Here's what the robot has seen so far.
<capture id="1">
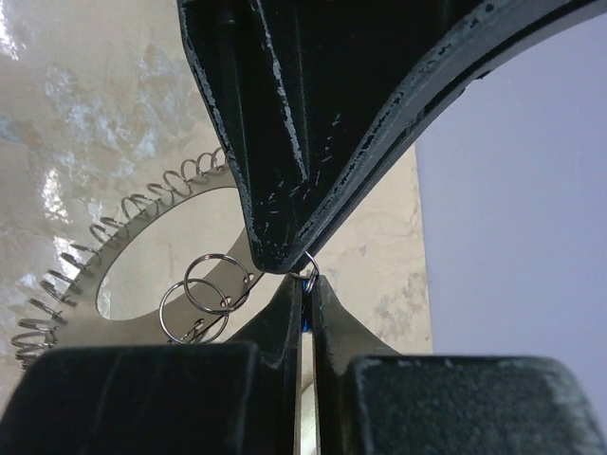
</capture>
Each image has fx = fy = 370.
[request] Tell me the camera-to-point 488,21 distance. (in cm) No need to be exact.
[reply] Approximately 6cm
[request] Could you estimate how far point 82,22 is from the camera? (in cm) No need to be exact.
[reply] Approximately 29cm
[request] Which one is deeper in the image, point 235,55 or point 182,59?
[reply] Point 182,59
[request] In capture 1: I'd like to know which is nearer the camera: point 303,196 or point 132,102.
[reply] Point 303,196
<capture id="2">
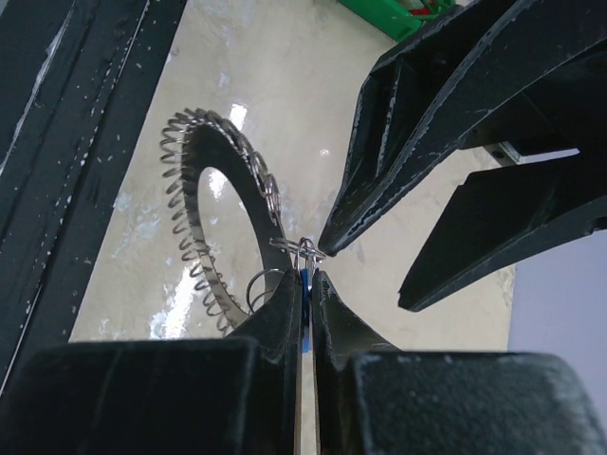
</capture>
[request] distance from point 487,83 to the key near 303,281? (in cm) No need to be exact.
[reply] Approximately 8cm
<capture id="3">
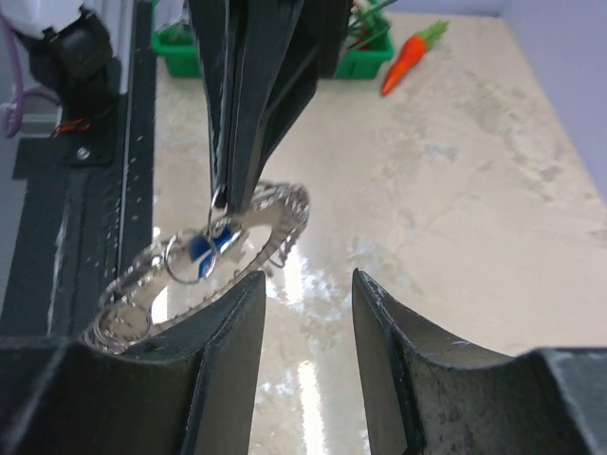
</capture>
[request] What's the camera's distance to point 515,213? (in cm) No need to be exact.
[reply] Approximately 57cm
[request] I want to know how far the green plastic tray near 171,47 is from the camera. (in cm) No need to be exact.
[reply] Approximately 53cm
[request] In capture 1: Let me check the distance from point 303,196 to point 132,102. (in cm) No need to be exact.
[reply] Approximately 29cm
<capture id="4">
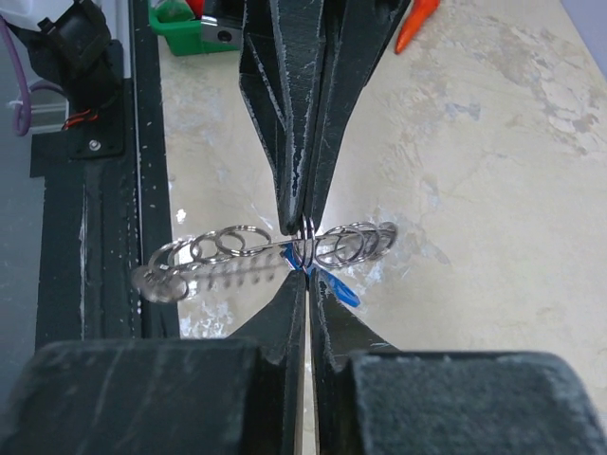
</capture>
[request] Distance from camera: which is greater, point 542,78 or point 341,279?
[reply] Point 542,78
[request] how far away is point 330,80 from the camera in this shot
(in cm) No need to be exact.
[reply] Approximately 12cm
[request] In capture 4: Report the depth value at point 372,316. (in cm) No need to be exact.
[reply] Approximately 44cm
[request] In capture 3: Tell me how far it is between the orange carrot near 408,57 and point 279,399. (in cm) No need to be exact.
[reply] Approximately 58cm
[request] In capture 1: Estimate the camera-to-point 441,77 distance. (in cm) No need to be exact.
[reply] Approximately 7cm
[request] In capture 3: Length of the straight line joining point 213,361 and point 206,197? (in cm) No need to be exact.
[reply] Approximately 45cm
